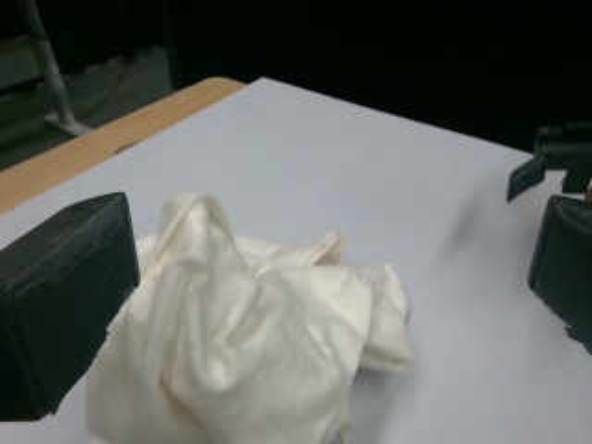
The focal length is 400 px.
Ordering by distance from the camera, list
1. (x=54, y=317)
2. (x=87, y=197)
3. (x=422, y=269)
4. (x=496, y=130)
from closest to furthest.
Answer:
1. (x=54, y=317)
2. (x=422, y=269)
3. (x=87, y=197)
4. (x=496, y=130)

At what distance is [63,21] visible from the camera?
1.905 meters

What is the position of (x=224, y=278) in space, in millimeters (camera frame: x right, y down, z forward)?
(-31, 25, 176)

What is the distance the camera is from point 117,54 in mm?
2276

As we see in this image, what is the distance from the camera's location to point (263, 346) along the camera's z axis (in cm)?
16.3

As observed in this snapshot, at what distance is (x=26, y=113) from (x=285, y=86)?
1.759m

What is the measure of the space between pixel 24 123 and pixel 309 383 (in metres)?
2.057

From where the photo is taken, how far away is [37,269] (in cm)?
6.1

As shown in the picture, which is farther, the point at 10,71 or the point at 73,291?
the point at 10,71

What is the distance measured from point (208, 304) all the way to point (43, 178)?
37.6 centimetres

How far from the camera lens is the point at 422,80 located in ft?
3.447

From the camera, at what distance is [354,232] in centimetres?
36.7

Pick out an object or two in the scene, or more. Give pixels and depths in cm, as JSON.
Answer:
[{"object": "cloth", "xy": [254, 341], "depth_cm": 16.1}]

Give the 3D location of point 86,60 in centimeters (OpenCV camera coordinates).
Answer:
(-111.1, -85.8, 211.8)

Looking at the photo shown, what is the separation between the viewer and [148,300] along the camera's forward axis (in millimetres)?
156

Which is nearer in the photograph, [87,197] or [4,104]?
[87,197]

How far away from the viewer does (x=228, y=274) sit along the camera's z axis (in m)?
0.178

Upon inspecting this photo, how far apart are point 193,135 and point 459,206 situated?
0.312m
